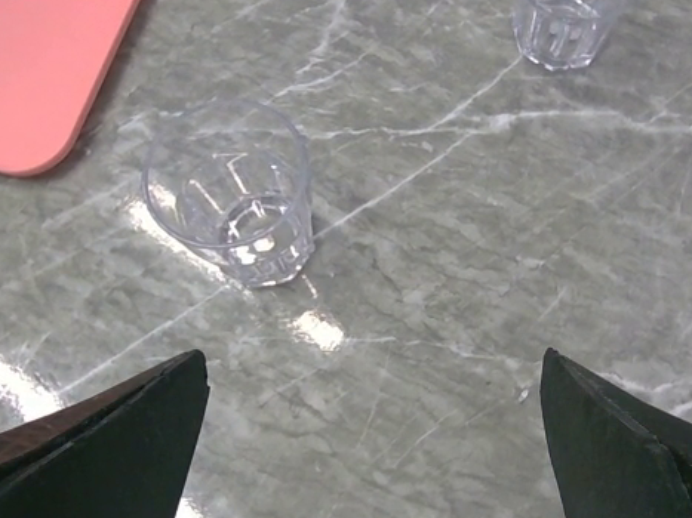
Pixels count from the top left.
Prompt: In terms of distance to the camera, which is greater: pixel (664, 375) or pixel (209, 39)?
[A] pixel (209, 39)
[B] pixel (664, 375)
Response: [A] pixel (209, 39)

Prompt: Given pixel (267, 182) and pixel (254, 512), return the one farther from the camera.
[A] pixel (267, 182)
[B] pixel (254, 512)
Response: [A] pixel (267, 182)

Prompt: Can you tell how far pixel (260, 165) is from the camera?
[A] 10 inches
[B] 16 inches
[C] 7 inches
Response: [B] 16 inches

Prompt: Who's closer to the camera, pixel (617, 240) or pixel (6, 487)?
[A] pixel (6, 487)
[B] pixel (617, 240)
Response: [A] pixel (6, 487)

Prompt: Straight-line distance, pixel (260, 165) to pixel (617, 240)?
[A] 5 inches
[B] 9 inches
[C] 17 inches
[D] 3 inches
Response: [B] 9 inches

